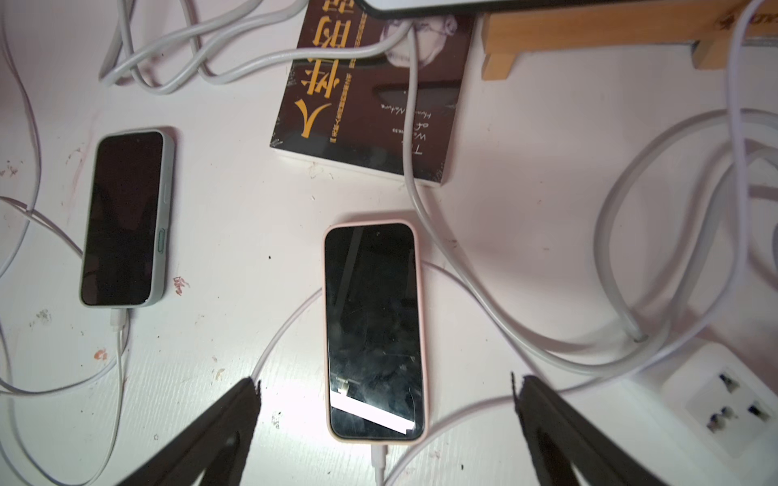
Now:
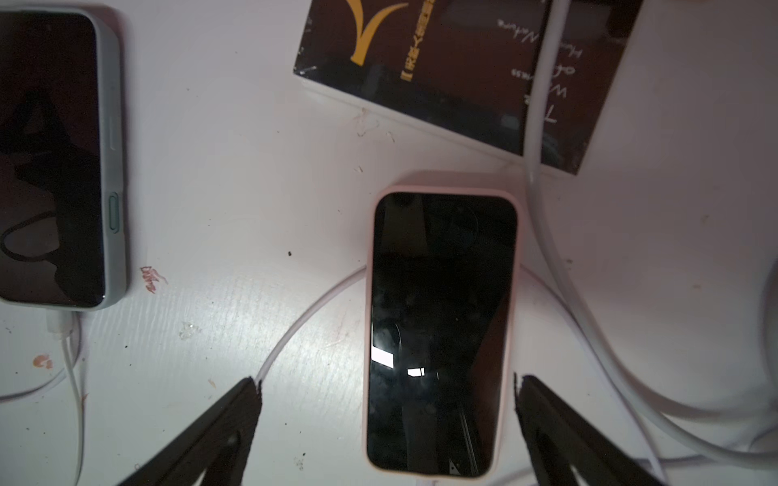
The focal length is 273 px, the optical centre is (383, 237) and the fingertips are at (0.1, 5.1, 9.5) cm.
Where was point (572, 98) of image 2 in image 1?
[429, 139]
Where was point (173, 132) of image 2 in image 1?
[201, 189]
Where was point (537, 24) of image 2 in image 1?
[403, 103]
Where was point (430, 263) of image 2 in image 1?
[362, 269]
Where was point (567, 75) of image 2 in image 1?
[424, 127]
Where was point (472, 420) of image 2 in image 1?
[404, 386]
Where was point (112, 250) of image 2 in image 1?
[157, 265]
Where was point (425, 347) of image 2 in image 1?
[364, 332]
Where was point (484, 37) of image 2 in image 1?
[374, 114]
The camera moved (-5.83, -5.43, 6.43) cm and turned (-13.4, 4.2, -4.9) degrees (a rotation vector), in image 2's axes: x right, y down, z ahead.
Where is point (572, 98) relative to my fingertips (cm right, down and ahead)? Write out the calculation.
Match in image 1: (429, 139)
Lens distortion: small
With the camera's turn undone = (429, 139) rotated by (13.4, -4.2, 4.9) degrees = (425, 65)
Disparity in x = 425 - 572 = -147 px
Pixels from centre = 425 - 383 = 42 px
Depth = (focal length × move right - pixels from centre × move ahead) / disparity = (273 × (-5.83) - 42 × 6.43) / (-147) = (-1591.59 - 270.06) / (-147) = -1861.65 / (-147) = 12.7 cm
Right of the camera ≈ 8.8 cm
Down from the camera ≈ -6.1 cm
Offset = (right, down, depth) - fingertips = (8.8, -6.1, 12.7) - (0.1, 5.1, 9.5) = (8.7, -11.2, 3.2) cm
Between the fingers? no
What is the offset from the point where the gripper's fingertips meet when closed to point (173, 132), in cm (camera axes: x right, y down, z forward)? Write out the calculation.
Match in image 1: (201, 189)
Lens distortion: small
With the camera's turn undone = (201, 189) rotated by (13.4, -4.2, 4.9) degrees = (162, 95)
Disparity in y = 95 - 132 = -37 px
Pixels from centre = 95 - 237 = -142 px
Depth = (focal length × move down - pixels from centre × move ahead) / disparity = (273 × (-5.43) - (-142) × 6.43) / (-37) = (-1482.39 - (-913.06)) / (-37) = -569.33 / (-37) = 15.4 cm
Right of the camera ≈ -11.9 cm
Down from the camera ≈ -5.5 cm
Offset = (right, down, depth) - fingertips = (-11.9, -5.5, 15.4) - (0.1, 5.1, 9.5) = (-12.0, -10.6, 5.9) cm
Between the fingers? no
